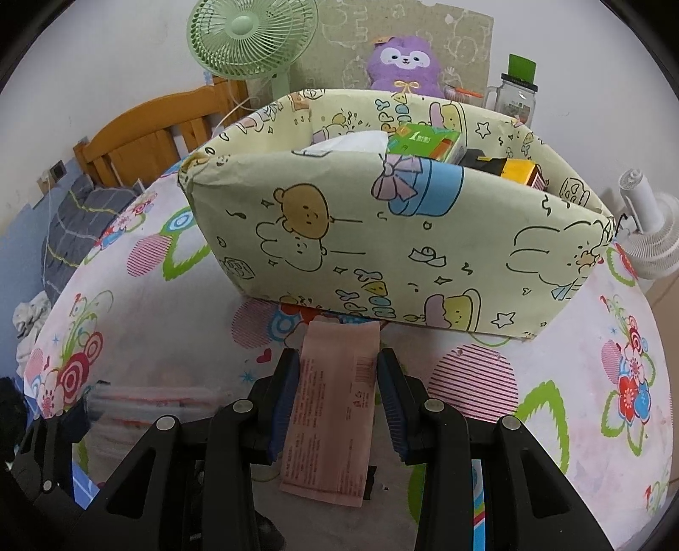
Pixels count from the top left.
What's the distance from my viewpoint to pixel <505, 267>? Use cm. Pixel <505, 267> has a depth from the camera of 9.1 centimeters.
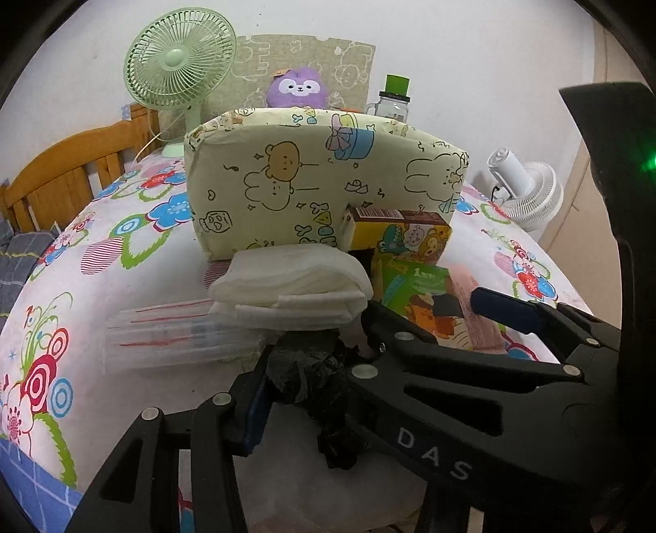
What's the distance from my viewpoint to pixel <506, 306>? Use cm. Pixel <506, 306> has a depth from the camera of 12.7 centimeters.
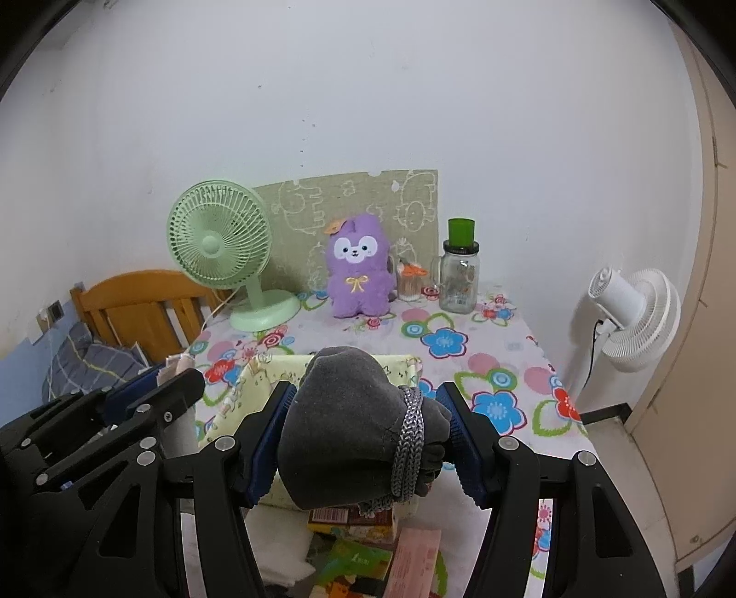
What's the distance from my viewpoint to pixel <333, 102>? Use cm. Pixel <333, 102> has a depth from the camera of 49.0 centimeters.
